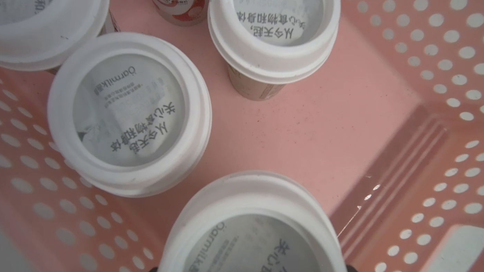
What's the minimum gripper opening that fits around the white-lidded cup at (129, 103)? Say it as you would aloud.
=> three inches
